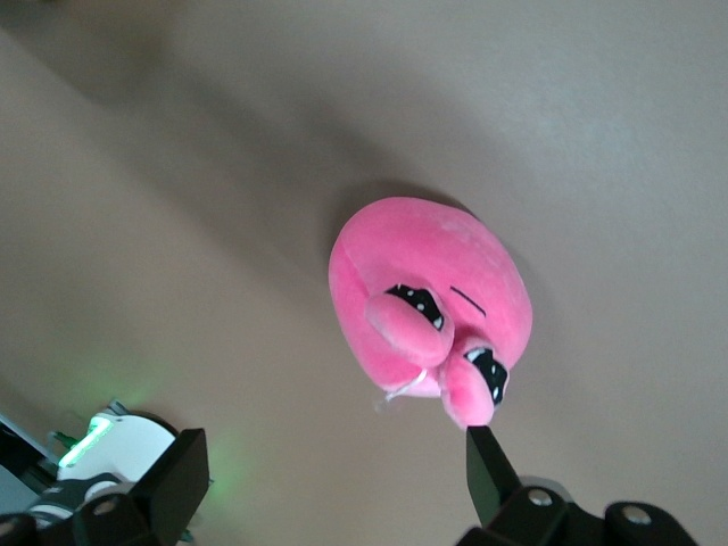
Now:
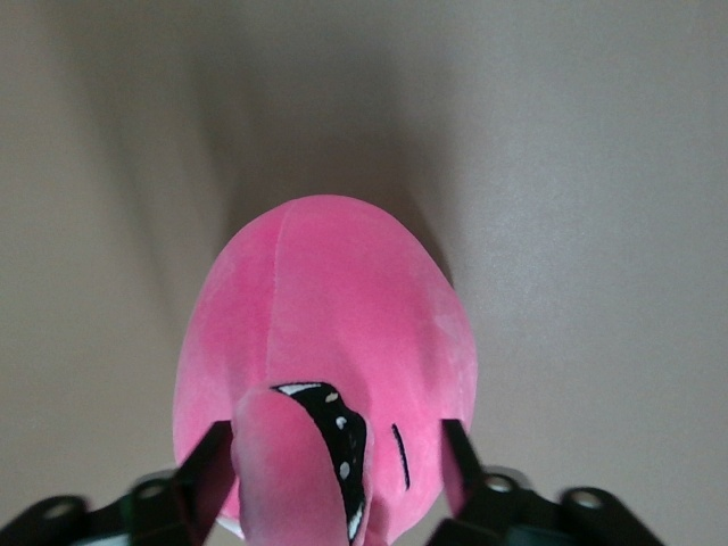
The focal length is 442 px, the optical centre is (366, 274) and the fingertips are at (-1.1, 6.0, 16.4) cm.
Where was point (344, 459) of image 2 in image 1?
[418, 302]
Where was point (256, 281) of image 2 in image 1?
[348, 272]
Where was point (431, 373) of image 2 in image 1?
[454, 252]
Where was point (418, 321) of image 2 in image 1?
[431, 234]
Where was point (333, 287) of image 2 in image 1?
[379, 248]
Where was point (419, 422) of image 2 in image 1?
[463, 278]
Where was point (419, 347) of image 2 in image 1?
[438, 245]
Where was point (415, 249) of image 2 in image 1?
[413, 202]
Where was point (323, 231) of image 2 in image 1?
[361, 229]
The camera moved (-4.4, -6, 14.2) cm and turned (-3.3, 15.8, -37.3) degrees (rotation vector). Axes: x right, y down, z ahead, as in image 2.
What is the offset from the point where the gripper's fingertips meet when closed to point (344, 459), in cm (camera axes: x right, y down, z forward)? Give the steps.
Same point in image 1: (418, 302)
Lens distortion: small
Corrected for the turn = (418, 302) rotated by (3.3, -15.8, 37.3) degrees = (284, 265)
Shift in y = 265 − 459 = -194 px
Pixels from centre = 265 − 274 = -9 px
Depth = (focal length × move down − pixels from centre × move ahead) ÷ shift = (442 × (-6) − (-9) × 14.2) ÷ (-194) = (-2652 − (-127.8)) ÷ (-194) = -2524.2 ÷ (-194) = 13.0 cm
Right of the camera = (x − centre x) × depth ÷ focal length = (344 − 366) × 13.0 ÷ 442 = -0.6 cm
Down from the camera = (y − centre y) × depth ÷ focal length = (459 − 274) × 13.0 ÷ 442 = 5.4 cm
From the fingertips = (right, down, depth) − fingertips = (-0.6, 5.4, 13.0) − (-1.1, 6.0, 16.4) = (0.5, -0.6, -3.4) cm
Between the fingers? maybe
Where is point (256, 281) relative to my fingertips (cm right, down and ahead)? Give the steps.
Same point in image 1: (348, 272)
Lens distortion: small
Corrected for the turn = (348, 272) rotated by (3.3, -15.8, 37.3) degrees = (244, 197)
Shift in y = 197 − 281 = -84 px
Pixels from centre = 197 − 274 = -77 px
Depth = (focal length × move down − pixels from centre × move ahead) ÷ shift = (442 × (-6) − (-77) × 14.2) ÷ (-84) = (-2652 − (-1093.4)) ÷ (-84) = -1558.6 ÷ (-84) = 18.6 cm
Right of the camera = (x − centre x) × depth ÷ focal length = (256 − 366) × 18.6 ÷ 442 = -4.6 cm
Down from the camera = (y − centre y) × depth ÷ focal length = (281 − 274) × 18.6 ÷ 442 = 0.3 cm
From the fingertips = (right, down, depth) − fingertips = (-4.6, 0.3, 18.6) − (-1.1, 6.0, 16.4) = (-3.5, -5.7, 2.2) cm
Between the fingers? no
